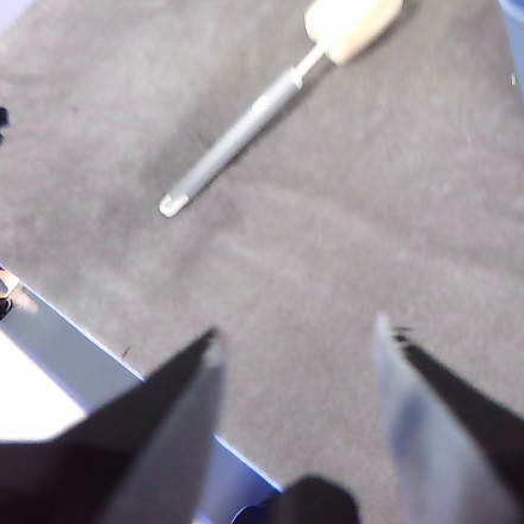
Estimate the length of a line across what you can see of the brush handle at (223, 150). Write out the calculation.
Real size ≈ 16.6 cm
Opposite edges: (163, 213), (298, 73)
Size in pixels = √((298 − 163)² + (213 − 73)²) = 194 px
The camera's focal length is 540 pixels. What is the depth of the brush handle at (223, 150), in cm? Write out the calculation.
Distance from the camera = focal length × real size ÷ size in pixels = 540 × 16.6 ÷ 194 = 46.2 cm
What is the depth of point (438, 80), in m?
0.42
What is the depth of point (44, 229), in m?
0.51
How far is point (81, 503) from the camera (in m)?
0.06
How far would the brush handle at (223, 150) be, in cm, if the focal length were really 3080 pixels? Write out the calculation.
Distance from the camera = focal length × real size ÷ size in pixels = 3080 × 16.6 ÷ 194 = 263.5 cm
